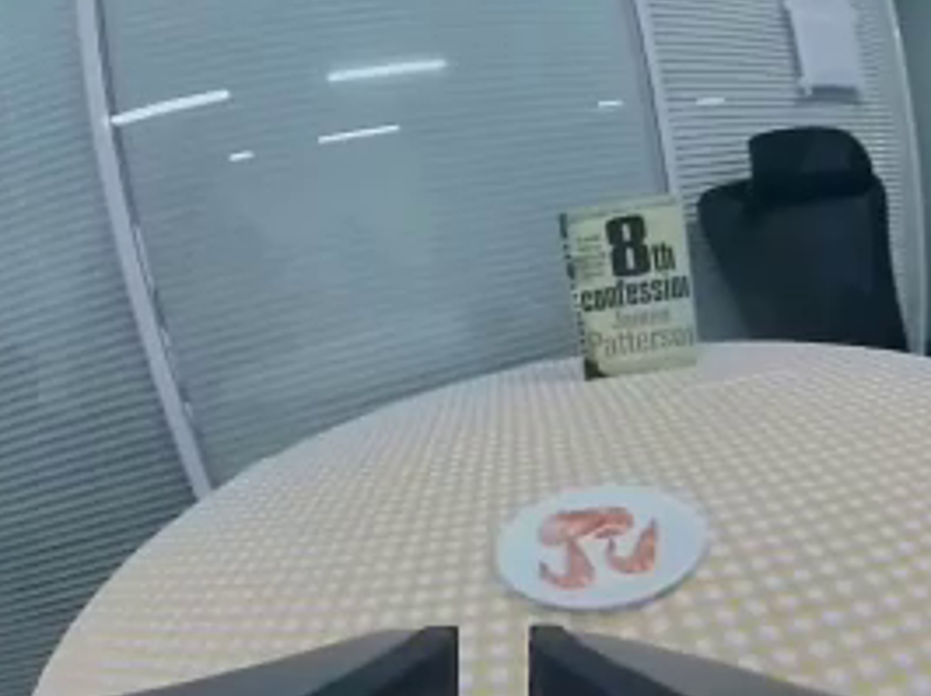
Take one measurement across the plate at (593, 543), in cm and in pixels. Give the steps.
Real size ≈ 14.9 cm
Edges: (498, 549), (701, 549)
Size in the image = 701 − 498 = 203 px
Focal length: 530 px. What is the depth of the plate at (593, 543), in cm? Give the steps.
Depth = focal length × real size / size in the image = 530 × 14.9 / 203 = 38.9 cm
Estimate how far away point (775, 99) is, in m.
1.193
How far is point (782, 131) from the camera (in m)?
1.059
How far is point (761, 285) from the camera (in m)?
1.117
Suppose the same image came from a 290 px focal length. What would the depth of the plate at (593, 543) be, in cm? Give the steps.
Depth = focal length × real size / size in the image = 290 × 14.9 / 203 = 21.3 cm
